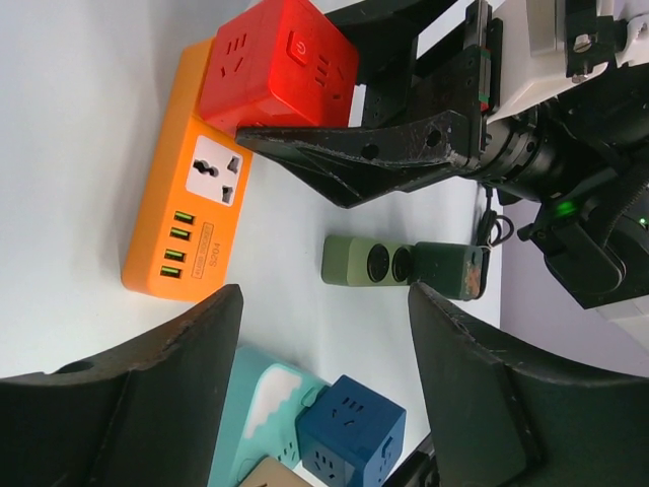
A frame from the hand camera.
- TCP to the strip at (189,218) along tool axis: 6.8 cm.
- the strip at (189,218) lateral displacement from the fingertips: Left by 7.4 cm.
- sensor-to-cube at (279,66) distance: 18.1 cm.
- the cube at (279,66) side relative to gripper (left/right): Left.
